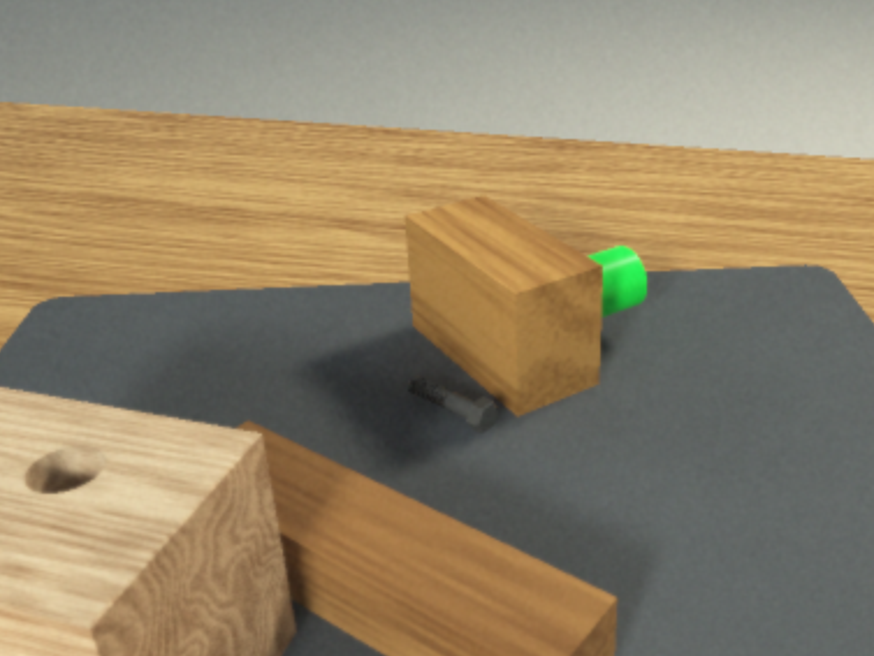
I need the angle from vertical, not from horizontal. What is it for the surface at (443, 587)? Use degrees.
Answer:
90
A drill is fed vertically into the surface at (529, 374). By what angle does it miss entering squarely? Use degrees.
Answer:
90
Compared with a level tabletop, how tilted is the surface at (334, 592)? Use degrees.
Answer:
90
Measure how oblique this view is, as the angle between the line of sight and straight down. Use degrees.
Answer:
60
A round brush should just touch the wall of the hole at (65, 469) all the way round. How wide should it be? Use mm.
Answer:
15
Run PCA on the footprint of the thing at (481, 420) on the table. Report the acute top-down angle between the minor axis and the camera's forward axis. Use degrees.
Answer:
42
